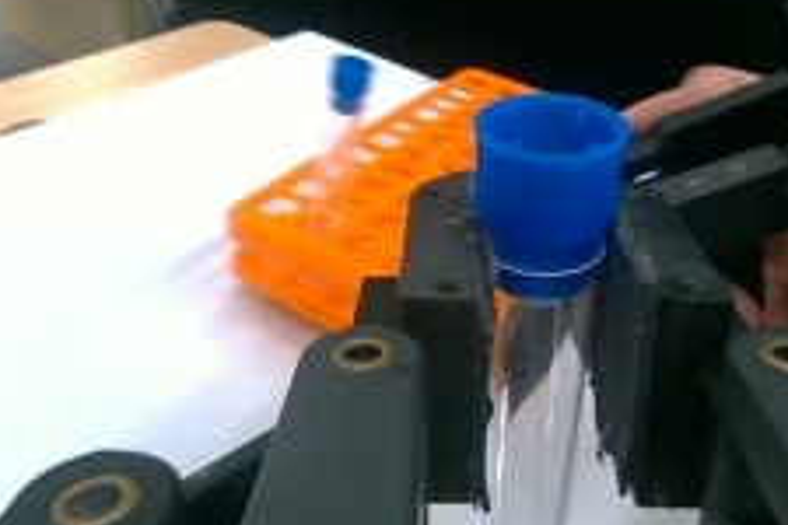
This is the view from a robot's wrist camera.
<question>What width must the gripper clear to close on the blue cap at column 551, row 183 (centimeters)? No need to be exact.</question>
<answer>~2cm</answer>
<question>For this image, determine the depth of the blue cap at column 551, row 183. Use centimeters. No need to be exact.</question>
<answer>~9cm</answer>
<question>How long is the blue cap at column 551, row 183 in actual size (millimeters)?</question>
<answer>~27mm</answer>
